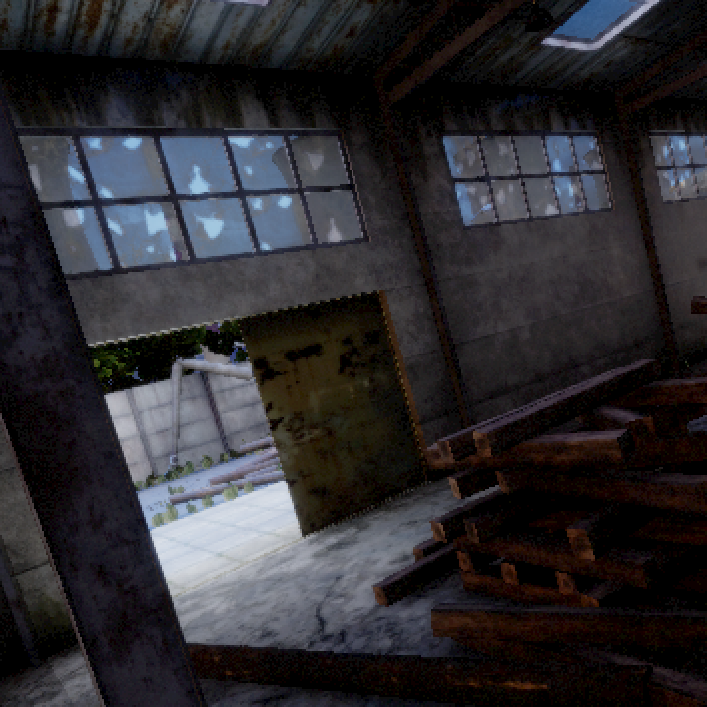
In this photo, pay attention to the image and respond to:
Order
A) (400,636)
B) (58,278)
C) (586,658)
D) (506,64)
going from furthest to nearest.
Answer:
(506,64) > (400,636) > (586,658) > (58,278)

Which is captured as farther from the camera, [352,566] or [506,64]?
[506,64]

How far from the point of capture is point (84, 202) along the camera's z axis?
10136 millimetres

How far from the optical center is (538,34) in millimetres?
13034

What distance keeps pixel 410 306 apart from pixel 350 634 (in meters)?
7.27

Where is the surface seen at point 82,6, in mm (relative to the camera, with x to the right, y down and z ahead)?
(-3335, -4398, 9433)

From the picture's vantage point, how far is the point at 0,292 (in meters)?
1.97

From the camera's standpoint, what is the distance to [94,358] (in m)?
30.4

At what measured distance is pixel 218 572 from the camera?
11.0 m

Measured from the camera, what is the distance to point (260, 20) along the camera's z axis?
10.5 m

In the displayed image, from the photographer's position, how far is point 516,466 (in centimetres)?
616

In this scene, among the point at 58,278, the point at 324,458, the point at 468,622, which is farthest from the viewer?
the point at 324,458

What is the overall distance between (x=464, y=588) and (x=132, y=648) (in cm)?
551

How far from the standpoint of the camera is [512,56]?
1366 cm

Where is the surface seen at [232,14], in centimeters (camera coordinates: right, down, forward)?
(-162, -487, 1027)

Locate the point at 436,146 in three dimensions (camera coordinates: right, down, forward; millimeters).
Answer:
(1832, -4235, 13581)

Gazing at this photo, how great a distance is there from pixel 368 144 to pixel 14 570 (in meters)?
9.05

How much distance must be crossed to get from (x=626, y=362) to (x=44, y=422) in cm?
1621

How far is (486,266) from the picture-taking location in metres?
13.9

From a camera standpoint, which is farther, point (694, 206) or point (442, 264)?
point (694, 206)

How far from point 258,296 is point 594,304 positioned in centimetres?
884

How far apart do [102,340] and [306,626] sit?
5.12m

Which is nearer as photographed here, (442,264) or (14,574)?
(14,574)
